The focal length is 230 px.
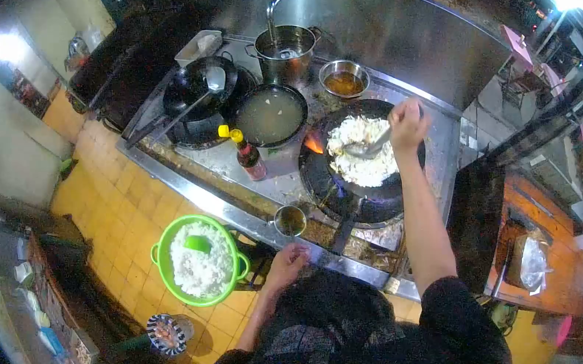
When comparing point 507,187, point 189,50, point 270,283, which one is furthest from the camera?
point 189,50

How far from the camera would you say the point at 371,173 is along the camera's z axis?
0.748 m

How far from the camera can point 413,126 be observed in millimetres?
304

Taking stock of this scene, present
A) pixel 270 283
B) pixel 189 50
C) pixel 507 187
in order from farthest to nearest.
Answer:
pixel 189 50 > pixel 507 187 > pixel 270 283

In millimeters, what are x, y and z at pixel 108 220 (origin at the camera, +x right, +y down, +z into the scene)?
(-1675, 375, 1539)

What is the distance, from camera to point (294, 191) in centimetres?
79.8

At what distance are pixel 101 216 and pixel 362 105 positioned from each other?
7.599ft

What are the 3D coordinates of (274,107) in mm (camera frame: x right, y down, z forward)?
(-65, -278, 816)

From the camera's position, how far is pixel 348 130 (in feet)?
2.521

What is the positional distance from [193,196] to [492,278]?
3.765ft

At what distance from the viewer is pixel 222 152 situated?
2.752 ft

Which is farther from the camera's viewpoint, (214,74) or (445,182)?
(214,74)

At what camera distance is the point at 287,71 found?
882 mm

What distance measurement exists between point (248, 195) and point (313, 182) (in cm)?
25.7

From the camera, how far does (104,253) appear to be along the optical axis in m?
1.449

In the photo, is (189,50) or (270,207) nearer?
(270,207)

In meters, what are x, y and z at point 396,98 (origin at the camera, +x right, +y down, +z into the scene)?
(0.468, -0.369, 0.884)

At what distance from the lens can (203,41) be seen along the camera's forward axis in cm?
98.9

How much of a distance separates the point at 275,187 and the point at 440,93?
0.873 meters

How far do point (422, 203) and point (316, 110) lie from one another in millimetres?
670

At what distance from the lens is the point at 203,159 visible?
872mm

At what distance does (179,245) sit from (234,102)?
0.617m
